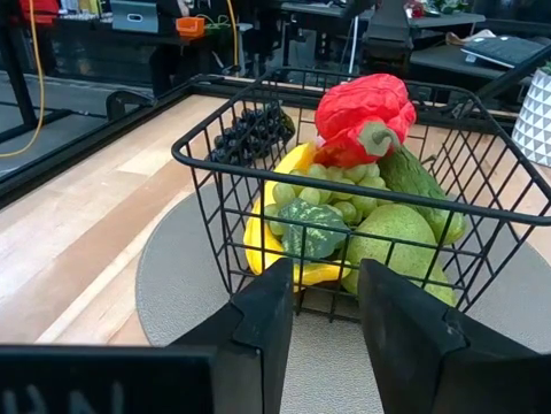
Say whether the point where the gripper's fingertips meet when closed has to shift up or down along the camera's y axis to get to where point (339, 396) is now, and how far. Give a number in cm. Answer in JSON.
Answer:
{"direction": "down", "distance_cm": 10.0}

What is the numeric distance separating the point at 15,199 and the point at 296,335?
13.34 inches

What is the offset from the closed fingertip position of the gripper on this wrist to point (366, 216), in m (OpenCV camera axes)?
(0.056, -0.012, 0.179)

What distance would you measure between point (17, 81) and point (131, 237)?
2789mm

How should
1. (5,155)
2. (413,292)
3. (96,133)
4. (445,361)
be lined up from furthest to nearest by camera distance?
(5,155) → (96,133) → (413,292) → (445,361)

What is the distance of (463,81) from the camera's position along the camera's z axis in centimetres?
86.4

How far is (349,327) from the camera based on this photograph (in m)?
0.281

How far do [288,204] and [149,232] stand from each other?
16.5 cm

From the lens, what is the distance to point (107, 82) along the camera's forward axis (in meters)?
3.534

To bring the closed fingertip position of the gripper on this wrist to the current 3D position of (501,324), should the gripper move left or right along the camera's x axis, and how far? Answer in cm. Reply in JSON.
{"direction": "right", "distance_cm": 16.2}

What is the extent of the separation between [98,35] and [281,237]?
2.302 meters

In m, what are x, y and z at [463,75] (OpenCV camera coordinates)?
(0.447, -0.312, 0.860)

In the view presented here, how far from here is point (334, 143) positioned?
31.1cm

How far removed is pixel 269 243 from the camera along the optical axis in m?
0.275

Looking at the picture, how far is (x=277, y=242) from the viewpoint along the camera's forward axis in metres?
0.276

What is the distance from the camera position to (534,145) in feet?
1.780

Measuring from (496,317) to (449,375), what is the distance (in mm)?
286

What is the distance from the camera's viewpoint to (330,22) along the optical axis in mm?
1139

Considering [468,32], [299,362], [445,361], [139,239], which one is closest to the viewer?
[445,361]

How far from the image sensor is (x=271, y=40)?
2.983 m

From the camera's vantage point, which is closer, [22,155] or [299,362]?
[299,362]

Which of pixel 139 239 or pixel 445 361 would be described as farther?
pixel 139 239

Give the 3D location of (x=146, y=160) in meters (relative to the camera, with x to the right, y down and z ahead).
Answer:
(-0.173, -0.062, 0.510)

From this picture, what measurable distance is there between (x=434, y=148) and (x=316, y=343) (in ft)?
1.415

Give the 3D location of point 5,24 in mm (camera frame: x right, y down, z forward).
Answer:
(-1497, -1009, 2129)

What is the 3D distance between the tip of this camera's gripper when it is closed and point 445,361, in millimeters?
55

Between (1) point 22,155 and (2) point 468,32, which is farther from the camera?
(1) point 22,155
